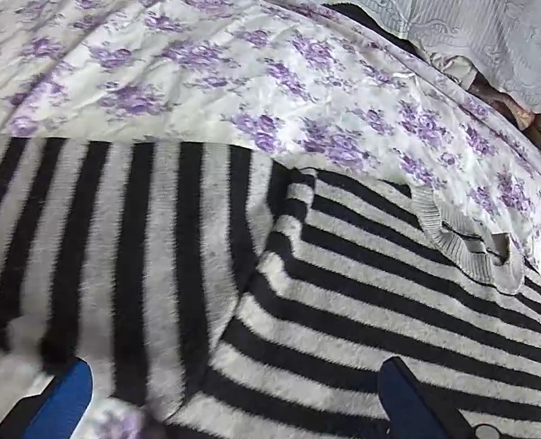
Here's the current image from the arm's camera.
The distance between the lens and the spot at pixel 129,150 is 188 mm.
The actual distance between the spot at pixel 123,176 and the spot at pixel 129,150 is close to 21 mm.
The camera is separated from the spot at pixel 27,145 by 167 mm.
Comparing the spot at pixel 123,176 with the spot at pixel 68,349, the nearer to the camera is the spot at pixel 68,349.
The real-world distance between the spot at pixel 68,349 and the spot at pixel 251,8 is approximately 451 mm.
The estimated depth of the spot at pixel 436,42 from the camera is 502 mm.
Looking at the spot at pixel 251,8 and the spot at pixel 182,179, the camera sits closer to the spot at pixel 182,179.
